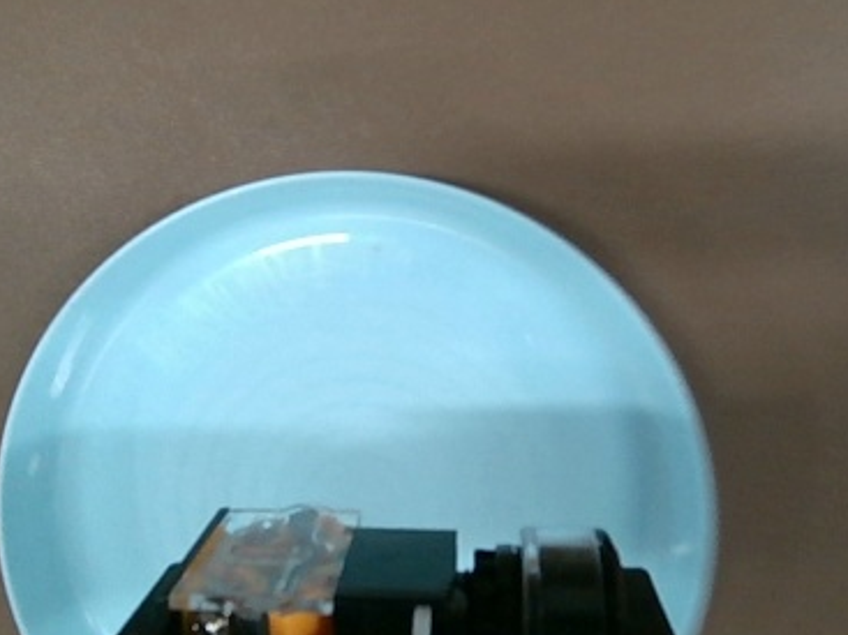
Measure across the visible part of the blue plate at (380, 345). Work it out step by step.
True span ~ 17.3 cm
Edge pixels: (7, 421), (691, 403)
Span in the image = sqrt((691 - 7)**2 + (421 - 403)**2) = 684 px
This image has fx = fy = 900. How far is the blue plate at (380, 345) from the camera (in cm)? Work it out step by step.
Depth = focal length * true span / span in the image = 900 * 17.3 / 684 = 22.8 cm
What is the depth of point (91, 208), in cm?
23.8
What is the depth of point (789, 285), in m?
0.24
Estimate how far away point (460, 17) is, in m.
0.23
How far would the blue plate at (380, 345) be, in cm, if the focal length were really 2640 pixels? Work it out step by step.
Depth = focal length * true span / span in the image = 2640 * 17.3 / 684 = 66.8 cm
